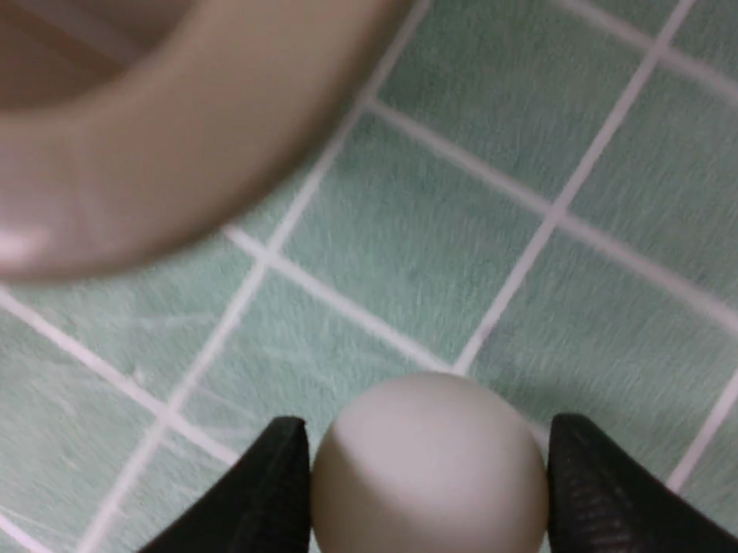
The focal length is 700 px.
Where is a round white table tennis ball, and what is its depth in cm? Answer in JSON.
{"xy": [428, 478], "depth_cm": 9.9}
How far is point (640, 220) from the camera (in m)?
0.14
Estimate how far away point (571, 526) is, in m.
0.10
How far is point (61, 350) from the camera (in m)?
0.15
